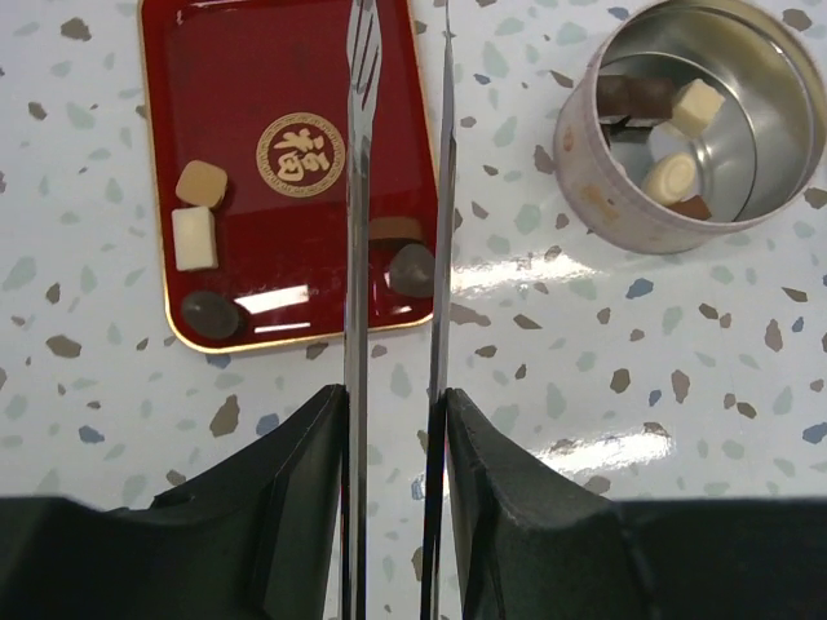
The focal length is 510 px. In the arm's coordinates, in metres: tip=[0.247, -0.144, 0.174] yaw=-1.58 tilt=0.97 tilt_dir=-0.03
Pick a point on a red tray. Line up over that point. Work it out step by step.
Red tray: at (242, 71)
Spot straight below the gripper: (396, 387)
Gap right in the image: about -0.101 m
Gap up in the image: about 0.201 m
Image right, in the arm's axes = (cos(yaw), sin(yaw)) = (cos(-1.58), sin(-1.58)) = (-0.009, -1.000)
Image up, in the arm's axes = (-sin(yaw), cos(yaw)) = (1.000, -0.009)
Move = gap right * image right + gap up * image up = -0.101 * (-0.009, -1.000) + 0.201 * (1.000, -0.009) = (0.202, 0.099) m
Goal = tip + move = (0.247, -0.144) + (0.202, 0.099) = (0.449, -0.045) m
Length of the move = sqrt(0.202^2 + 0.099^2) = 0.225 m
Lined up before the move (within 0.02 m)? 0.225 >= 0.02, so no
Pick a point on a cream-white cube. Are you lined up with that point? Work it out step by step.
Cream-white cube: at (194, 225)
Spot straight below the gripper: (396, 387)
Gap right in the image: about -0.119 m
Gap up in the image: about 0.094 m
Image right, in the arm's axes = (cos(yaw), sin(yaw)) = (cos(-1.58), sin(-1.58)) = (-0.009, -1.000)
Image up, in the arm's axes = (-sin(yaw), cos(yaw)) = (1.000, -0.009)
Move = gap right * image right + gap up * image up = -0.119 * (-0.009, -1.000) + 0.094 * (1.000, -0.009) = (0.095, 0.118) m
Goal = tip + move = (0.247, -0.144) + (0.095, 0.118) = (0.342, -0.026) m
Length of the move = sqrt(0.095^2 + 0.118^2) = 0.151 m
Lined up (within 0.02 m)? 0.151 >= 0.02, so no
